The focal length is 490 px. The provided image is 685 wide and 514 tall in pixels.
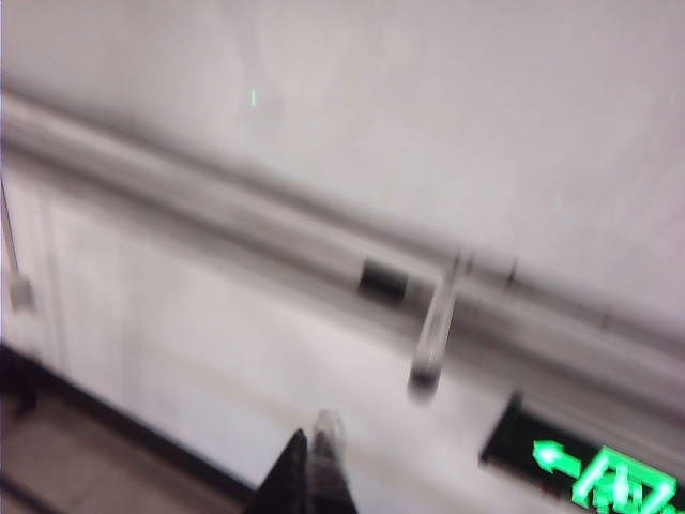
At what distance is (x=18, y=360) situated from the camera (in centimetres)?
145.1

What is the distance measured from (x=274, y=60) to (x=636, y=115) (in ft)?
0.742

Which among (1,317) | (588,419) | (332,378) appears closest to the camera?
(588,419)

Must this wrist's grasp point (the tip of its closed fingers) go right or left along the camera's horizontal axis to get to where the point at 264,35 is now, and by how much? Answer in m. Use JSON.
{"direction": "left", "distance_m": 0.048}

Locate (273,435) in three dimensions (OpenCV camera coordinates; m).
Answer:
(-0.163, 0.382, 1.045)

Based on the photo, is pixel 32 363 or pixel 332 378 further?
pixel 32 363

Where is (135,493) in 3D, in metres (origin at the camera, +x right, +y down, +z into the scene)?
(-0.541, 0.598, 1.237)

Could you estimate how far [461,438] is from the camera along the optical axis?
811mm

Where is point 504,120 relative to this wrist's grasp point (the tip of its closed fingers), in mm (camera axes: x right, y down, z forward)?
(101, -125, 178)

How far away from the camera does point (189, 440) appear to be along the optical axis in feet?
4.031

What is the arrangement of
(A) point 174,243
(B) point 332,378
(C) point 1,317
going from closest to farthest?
(A) point 174,243 < (B) point 332,378 < (C) point 1,317

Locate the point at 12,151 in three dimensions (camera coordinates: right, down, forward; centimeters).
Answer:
(-31.2, -9.7, 45.2)

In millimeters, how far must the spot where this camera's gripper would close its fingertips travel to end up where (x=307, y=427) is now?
915

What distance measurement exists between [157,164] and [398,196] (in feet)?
0.688

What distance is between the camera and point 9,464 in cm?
129.7

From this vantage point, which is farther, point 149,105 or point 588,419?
point 149,105

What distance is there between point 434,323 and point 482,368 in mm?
43

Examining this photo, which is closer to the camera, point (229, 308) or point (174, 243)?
point (174, 243)

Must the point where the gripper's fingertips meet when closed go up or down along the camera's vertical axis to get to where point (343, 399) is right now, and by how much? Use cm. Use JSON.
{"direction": "down", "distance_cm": 21.5}

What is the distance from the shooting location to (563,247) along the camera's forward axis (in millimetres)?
310

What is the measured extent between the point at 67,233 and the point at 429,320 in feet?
3.093

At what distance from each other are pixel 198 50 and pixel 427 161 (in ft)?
0.620

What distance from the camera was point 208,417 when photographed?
113.1cm

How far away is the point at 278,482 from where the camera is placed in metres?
0.084

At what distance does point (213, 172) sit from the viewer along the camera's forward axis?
404 mm

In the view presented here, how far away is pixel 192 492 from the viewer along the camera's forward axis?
1.241m

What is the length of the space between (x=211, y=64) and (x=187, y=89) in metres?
0.034
